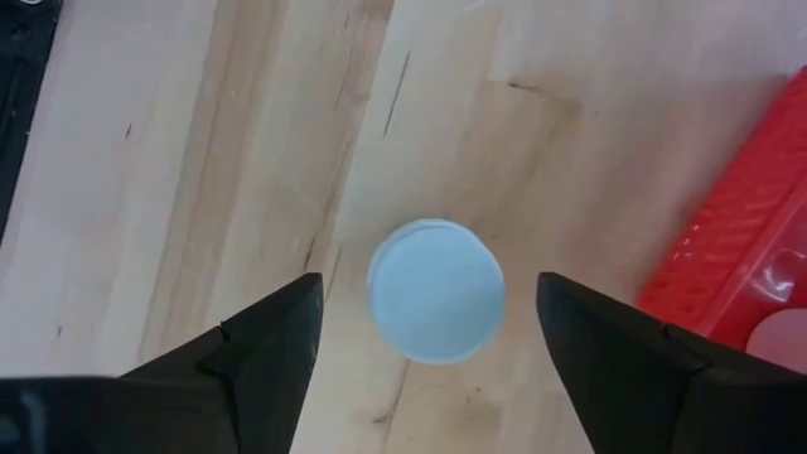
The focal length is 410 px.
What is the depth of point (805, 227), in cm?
17.0
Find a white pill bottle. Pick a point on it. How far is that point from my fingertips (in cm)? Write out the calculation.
Where the fingertips would meet: pixel (442, 293), depth: about 10.9 cm
White pill bottle: pixel (438, 290), depth: about 10.5 cm
Ahead = object depth - fingertip depth = 10.5 - 10.9 = -0.4 cm
Right of the fingertips: about -0.2 cm
Down from the fingertips: about -0.1 cm
Distance = sqrt(ahead^2 + right^2 + down^2) = sqrt((-0.4)^2 + (-0.2)^2 + (-0.1)^2) = 0.5 cm
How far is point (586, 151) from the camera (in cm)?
17.4
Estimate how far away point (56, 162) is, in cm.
17.7
